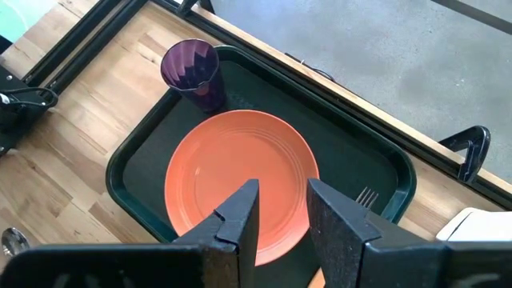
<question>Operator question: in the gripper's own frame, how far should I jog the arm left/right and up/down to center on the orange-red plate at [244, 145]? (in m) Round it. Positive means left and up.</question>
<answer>(0.04, -0.11)</answer>
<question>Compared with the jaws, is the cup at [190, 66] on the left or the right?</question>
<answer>left</answer>
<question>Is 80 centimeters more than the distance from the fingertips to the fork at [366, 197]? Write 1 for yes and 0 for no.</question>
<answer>1</answer>
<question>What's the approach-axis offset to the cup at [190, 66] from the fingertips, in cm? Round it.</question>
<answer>36</answer>
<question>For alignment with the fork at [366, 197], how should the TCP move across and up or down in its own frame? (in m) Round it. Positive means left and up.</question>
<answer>(-0.16, -0.17)</answer>
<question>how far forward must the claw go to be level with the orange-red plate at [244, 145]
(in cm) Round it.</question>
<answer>33</answer>
